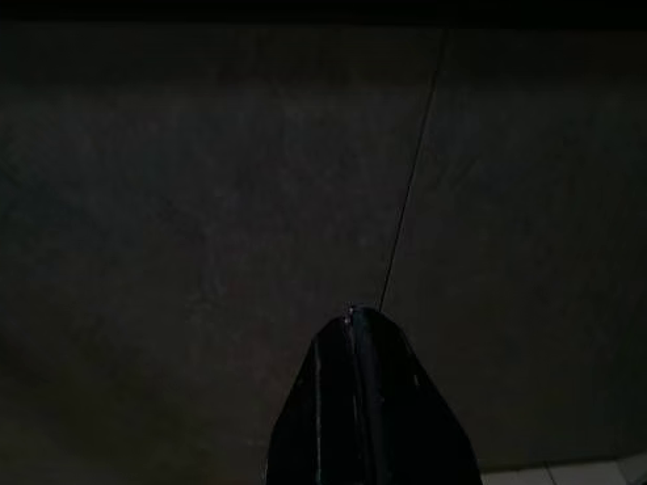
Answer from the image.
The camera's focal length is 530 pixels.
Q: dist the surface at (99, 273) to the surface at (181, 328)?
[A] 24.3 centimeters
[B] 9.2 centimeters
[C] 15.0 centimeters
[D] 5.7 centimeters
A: B
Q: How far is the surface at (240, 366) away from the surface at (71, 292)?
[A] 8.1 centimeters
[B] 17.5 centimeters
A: B
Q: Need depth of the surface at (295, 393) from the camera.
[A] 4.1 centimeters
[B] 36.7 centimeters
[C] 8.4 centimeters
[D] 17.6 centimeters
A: C
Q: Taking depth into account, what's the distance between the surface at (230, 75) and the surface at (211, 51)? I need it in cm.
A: 1.7 centimeters.
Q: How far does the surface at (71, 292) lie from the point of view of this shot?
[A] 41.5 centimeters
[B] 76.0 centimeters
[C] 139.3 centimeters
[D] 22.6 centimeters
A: A
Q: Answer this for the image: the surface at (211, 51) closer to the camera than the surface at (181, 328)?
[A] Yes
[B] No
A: A
